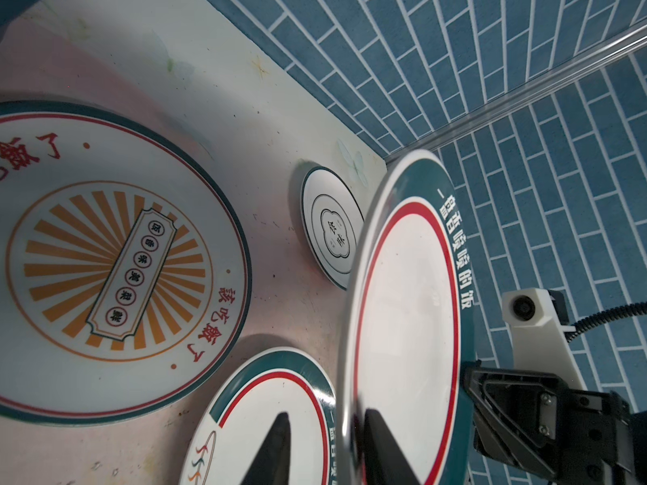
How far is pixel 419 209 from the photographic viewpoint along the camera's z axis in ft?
0.465

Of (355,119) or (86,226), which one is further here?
(355,119)

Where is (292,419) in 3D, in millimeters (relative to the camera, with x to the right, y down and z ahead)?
(-31, 163, 255)

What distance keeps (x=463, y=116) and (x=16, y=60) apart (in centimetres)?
78.0

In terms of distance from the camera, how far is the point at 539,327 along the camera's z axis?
21.8 cm

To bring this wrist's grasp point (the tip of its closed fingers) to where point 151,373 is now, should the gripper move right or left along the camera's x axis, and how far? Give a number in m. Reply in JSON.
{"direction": "left", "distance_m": 0.110}

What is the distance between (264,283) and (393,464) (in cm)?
23.3

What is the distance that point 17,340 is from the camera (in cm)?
13.4

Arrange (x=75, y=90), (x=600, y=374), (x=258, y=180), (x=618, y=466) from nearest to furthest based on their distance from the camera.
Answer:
(x=618, y=466)
(x=75, y=90)
(x=258, y=180)
(x=600, y=374)

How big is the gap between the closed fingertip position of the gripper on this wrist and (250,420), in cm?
16.4

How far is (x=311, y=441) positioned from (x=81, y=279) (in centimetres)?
23.7

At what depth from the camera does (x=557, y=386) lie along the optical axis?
0.586ft

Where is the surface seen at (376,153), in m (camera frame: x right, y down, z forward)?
(0.148, -0.229, 0.783)

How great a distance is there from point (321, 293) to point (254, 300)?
10.9 cm

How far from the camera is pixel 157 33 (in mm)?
267

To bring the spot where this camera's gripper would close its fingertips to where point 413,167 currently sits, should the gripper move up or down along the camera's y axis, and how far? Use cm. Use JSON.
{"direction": "up", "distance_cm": 8.8}

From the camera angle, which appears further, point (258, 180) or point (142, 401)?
point (258, 180)

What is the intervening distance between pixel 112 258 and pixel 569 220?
0.783 metres

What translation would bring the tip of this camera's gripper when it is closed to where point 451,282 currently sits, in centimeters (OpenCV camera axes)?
(8.6, -3.2, 9.1)

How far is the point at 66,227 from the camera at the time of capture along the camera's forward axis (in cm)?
16.3

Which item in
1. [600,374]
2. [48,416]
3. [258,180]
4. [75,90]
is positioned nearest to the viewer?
[48,416]

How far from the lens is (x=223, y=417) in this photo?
0.644 ft

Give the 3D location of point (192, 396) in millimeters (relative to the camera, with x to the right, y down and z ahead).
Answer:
(-96, 106, 193)

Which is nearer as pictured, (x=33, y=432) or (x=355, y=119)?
(x=33, y=432)

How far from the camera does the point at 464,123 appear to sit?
0.710 m

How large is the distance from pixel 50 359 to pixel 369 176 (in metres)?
0.583

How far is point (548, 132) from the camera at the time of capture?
624 millimetres
